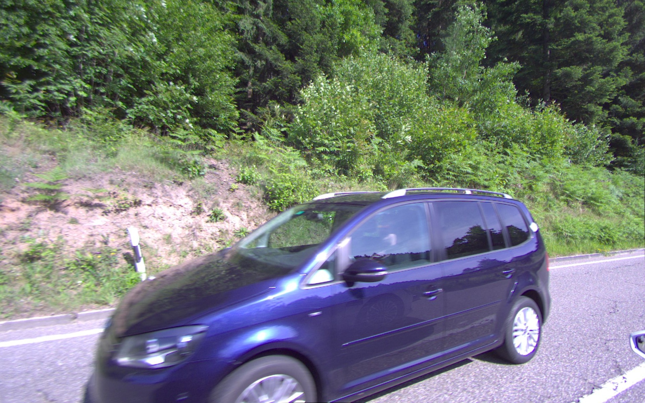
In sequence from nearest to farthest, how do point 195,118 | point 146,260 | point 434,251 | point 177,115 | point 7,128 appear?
point 434,251 → point 146,260 → point 7,128 → point 177,115 → point 195,118

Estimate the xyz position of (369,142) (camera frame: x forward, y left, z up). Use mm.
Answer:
(10799, -1438, 1930)

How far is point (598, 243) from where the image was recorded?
37.1ft

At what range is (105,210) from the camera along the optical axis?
571 centimetres

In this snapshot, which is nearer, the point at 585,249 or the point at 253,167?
the point at 253,167

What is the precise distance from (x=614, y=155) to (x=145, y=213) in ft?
89.8

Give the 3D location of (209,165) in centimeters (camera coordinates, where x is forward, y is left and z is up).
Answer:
(784, 273, 88)

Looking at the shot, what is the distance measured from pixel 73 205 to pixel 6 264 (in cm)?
129

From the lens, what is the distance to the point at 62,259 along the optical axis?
15.7ft

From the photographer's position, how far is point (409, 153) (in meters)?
11.6

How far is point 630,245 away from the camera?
1230 centimetres

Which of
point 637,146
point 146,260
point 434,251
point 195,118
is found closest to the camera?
point 434,251

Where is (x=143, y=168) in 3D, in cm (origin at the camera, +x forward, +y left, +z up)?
(654, 358, 68)

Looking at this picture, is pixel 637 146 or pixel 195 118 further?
pixel 637 146

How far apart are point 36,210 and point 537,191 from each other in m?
14.3

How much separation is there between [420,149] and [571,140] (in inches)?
511

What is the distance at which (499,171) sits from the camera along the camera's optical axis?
11.5 m

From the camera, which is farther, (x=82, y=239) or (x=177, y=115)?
(x=177, y=115)

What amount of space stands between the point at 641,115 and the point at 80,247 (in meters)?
30.3

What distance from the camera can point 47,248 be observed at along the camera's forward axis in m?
4.67

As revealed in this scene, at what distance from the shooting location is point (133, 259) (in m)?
5.19

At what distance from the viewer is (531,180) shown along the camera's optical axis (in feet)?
40.2

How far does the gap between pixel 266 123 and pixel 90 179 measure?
523 cm
